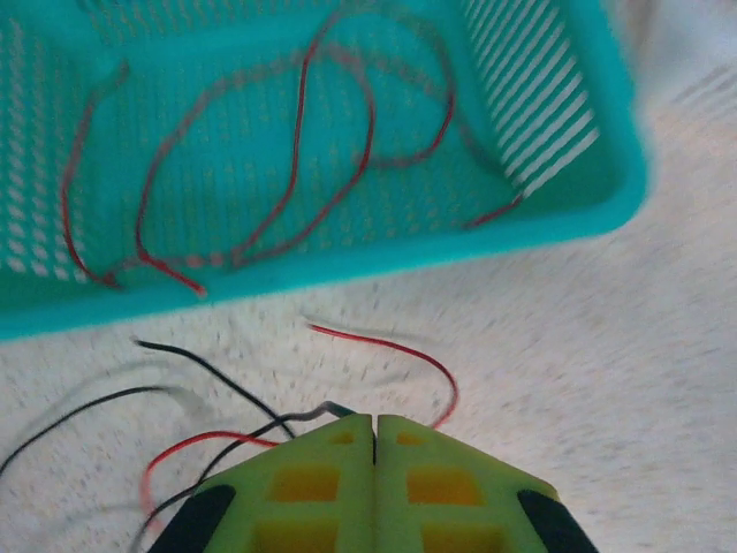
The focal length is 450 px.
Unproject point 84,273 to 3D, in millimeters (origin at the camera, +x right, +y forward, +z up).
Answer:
(-185, 290, 1)

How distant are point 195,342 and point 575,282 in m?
0.25

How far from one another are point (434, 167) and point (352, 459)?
266 mm

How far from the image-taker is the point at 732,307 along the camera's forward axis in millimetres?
286

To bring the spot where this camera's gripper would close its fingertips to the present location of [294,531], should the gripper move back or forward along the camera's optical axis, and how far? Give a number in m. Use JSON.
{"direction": "back", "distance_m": 0.034}

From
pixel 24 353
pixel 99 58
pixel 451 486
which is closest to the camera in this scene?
pixel 451 486

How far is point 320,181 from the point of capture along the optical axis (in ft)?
1.03

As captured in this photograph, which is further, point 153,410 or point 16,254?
point 153,410

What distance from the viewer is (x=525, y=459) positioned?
0.893 feet

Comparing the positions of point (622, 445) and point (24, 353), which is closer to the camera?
point (622, 445)

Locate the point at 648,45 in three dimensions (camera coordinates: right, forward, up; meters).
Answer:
(0.174, 0.275, 0.143)

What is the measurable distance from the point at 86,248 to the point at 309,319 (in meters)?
0.16

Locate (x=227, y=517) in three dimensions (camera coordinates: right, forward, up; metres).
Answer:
(-0.018, 0.057, -0.031)

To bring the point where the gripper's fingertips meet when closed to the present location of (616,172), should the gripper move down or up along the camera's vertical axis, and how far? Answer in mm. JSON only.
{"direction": "up", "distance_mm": 81}

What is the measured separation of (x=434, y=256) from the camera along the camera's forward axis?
0.19m

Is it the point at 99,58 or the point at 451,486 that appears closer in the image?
the point at 451,486

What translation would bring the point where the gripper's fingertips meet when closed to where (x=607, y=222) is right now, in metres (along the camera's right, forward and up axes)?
(0.103, 0.101, 0.057)

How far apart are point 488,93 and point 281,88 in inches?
5.88

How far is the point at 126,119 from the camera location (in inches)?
13.02

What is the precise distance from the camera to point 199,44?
0.34 m

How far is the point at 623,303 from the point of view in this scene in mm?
290

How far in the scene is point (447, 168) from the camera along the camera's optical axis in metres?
0.31

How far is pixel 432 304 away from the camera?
295 millimetres

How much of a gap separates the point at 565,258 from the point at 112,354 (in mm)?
310

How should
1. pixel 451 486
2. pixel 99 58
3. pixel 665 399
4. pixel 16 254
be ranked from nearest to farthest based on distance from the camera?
pixel 451 486 → pixel 16 254 → pixel 665 399 → pixel 99 58

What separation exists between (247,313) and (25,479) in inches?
6.84

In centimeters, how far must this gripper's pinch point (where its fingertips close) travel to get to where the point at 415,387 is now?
19.7
